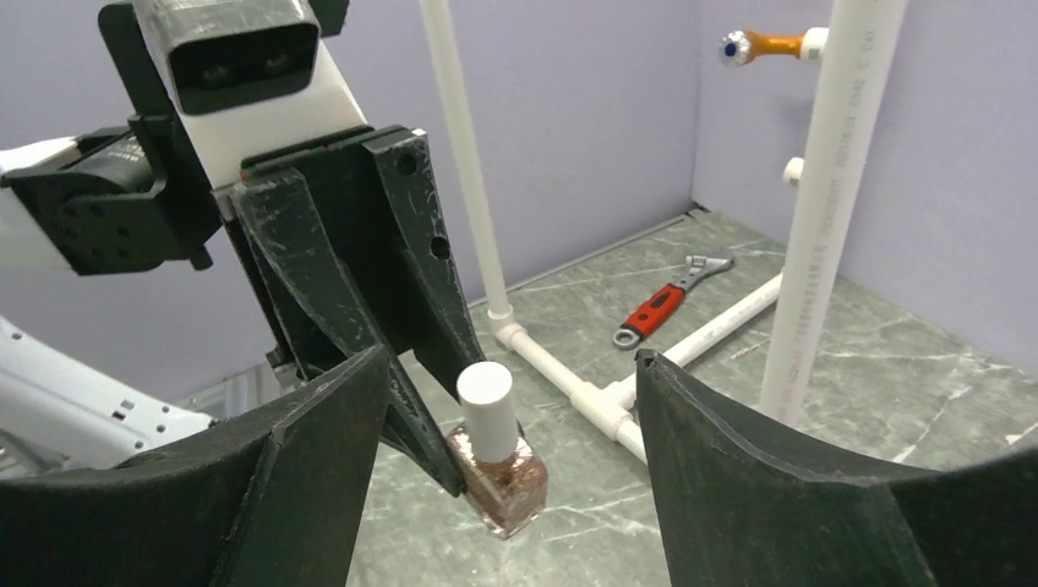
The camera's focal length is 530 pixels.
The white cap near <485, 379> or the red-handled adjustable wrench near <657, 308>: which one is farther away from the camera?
The red-handled adjustable wrench.
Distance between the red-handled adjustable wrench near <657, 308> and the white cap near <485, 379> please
About 0.576 m.
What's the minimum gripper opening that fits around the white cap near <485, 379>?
About 0.015 m.
